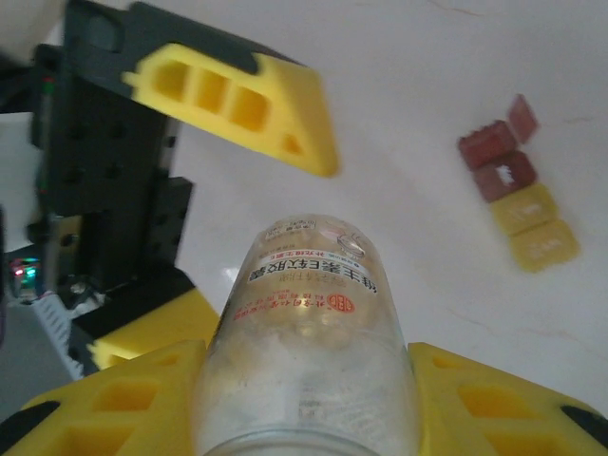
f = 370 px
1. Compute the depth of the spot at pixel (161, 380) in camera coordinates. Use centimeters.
7
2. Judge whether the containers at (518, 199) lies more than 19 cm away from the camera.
yes
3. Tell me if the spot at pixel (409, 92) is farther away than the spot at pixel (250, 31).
no
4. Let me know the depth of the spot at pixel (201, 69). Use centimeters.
10
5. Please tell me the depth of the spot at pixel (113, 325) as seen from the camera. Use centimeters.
16
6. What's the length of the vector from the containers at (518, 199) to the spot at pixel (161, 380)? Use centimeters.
28
